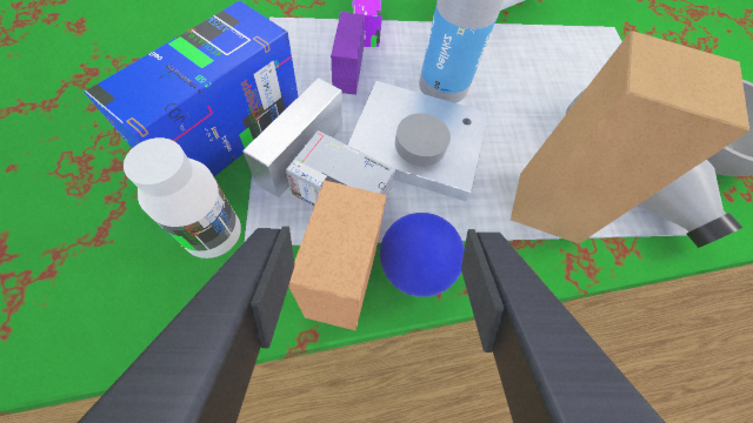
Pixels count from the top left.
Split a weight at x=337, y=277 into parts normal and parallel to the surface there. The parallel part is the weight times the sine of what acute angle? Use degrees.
0 deg
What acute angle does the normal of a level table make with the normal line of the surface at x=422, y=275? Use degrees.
49 deg
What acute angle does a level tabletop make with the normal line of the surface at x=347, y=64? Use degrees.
1 deg
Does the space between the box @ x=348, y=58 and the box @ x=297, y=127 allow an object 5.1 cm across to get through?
no
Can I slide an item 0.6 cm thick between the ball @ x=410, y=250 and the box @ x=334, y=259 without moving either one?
no
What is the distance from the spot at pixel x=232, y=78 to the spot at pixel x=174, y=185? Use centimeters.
9.4 cm
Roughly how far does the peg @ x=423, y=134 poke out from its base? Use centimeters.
1.3 cm
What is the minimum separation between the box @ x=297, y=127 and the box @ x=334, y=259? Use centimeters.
5.5 cm
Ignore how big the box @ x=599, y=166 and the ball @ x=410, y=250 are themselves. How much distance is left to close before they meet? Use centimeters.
6.2 cm
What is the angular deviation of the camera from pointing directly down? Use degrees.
27 deg
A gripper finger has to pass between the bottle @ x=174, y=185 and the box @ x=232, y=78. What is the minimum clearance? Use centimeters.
1.3 cm
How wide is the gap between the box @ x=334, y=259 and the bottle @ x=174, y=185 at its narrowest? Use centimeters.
6.7 cm
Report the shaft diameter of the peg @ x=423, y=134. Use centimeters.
4.4 cm
